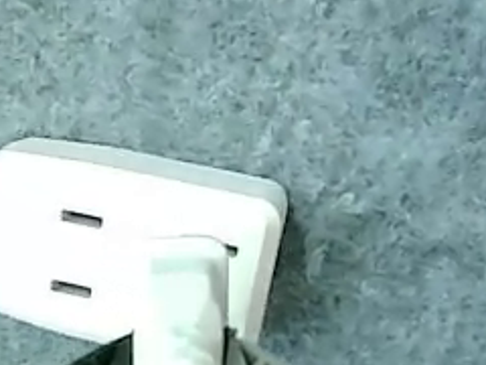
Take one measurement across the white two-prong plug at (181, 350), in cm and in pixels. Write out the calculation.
Physical span ≈ 1.2 cm
Endpoints: (134, 351), (223, 350)
Span in pixels = √((223 − 134)² + (351 − 350)²) = 89 px
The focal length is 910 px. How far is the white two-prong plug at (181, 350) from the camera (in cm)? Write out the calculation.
Distance from the camera = focal length × physical span ÷ span in pixels = 910 × 1.2 ÷ 89 = 12.3 cm
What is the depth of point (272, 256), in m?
0.15
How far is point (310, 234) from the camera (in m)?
0.16
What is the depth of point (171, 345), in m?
0.12
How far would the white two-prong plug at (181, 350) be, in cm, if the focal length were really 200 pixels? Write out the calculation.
Distance from the camera = focal length × physical span ÷ span in pixels = 200 × 1.2 ÷ 89 = 2.7 cm
